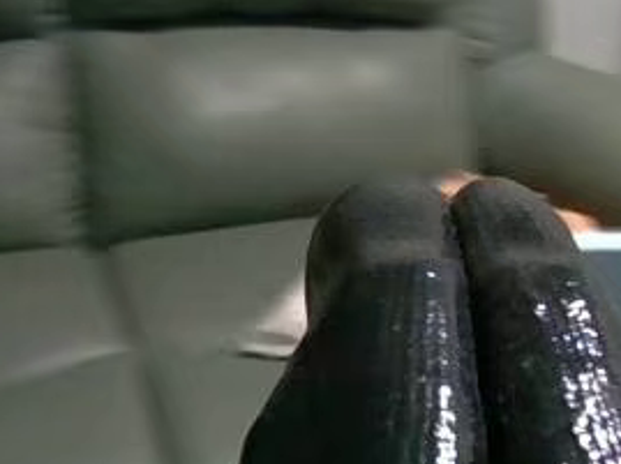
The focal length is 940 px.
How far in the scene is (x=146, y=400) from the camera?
2.739ft

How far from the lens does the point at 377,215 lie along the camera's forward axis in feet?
0.295

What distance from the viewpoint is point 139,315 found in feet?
3.087

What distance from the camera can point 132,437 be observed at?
797mm

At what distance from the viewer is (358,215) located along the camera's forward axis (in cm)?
9.1

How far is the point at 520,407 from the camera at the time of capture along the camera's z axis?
0.209ft
